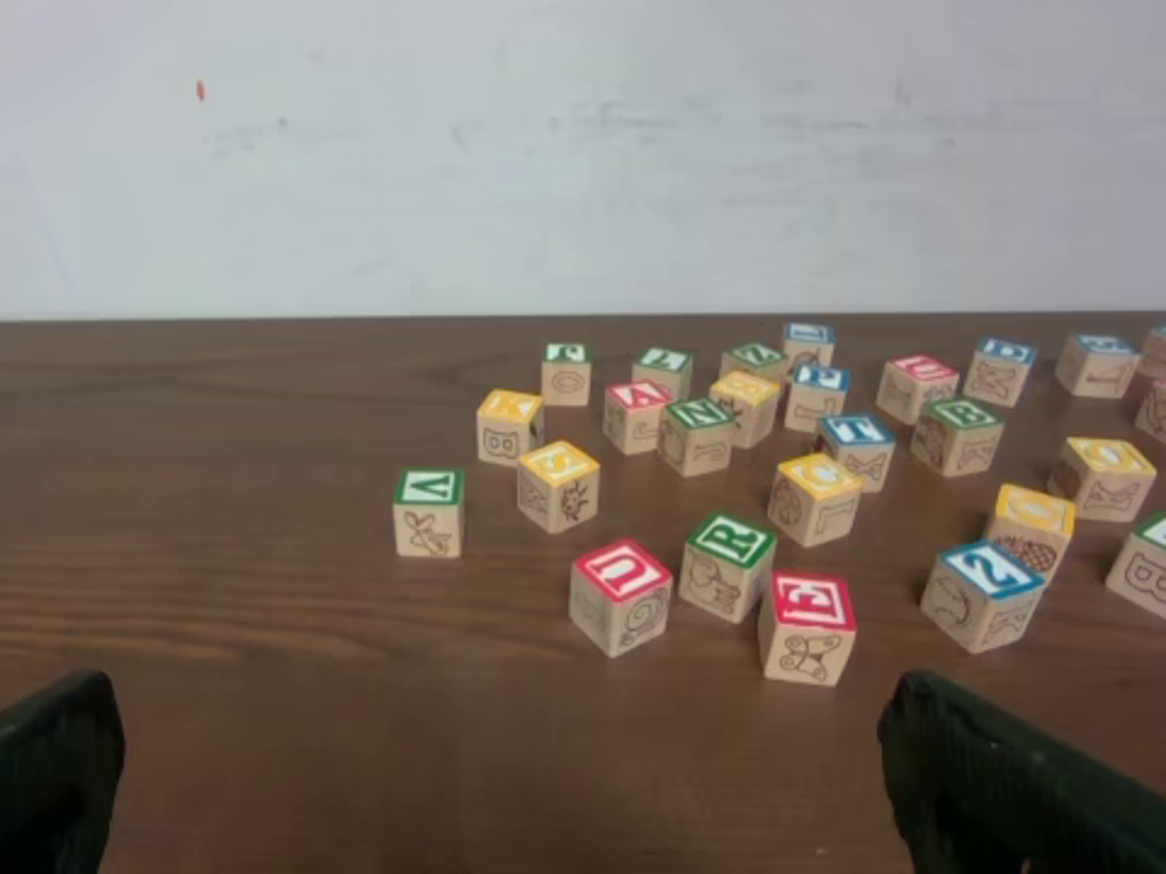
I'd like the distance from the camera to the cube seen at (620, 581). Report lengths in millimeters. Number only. 312
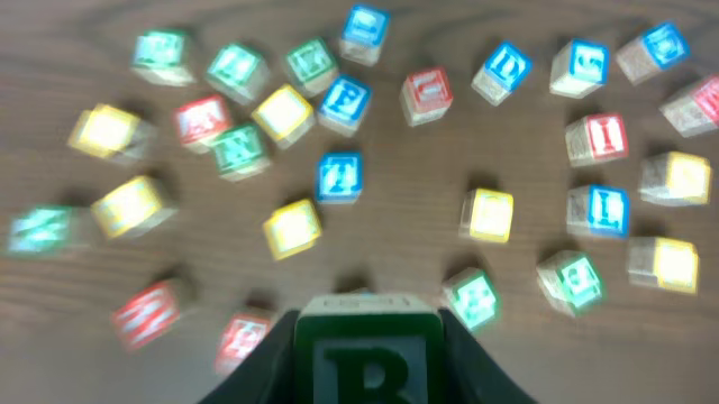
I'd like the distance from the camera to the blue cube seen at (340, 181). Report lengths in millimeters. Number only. 280
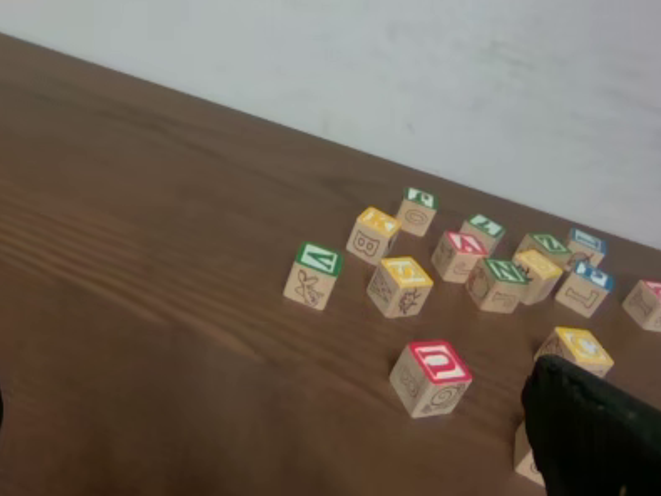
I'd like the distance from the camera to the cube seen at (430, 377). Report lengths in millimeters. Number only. 299
